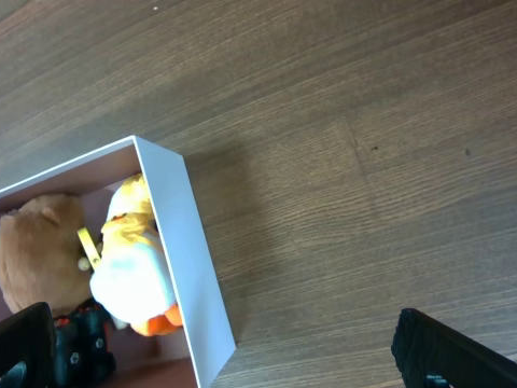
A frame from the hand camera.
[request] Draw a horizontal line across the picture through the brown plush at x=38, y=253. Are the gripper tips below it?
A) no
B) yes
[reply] B) yes
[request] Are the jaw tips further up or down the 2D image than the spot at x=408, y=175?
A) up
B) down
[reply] B) down
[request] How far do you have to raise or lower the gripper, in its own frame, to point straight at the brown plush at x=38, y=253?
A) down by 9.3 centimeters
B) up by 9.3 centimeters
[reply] A) down by 9.3 centimeters
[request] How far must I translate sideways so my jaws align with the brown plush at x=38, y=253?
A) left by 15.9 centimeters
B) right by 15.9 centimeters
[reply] A) left by 15.9 centimeters
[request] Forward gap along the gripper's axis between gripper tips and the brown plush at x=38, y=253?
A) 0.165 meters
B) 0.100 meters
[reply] A) 0.165 meters
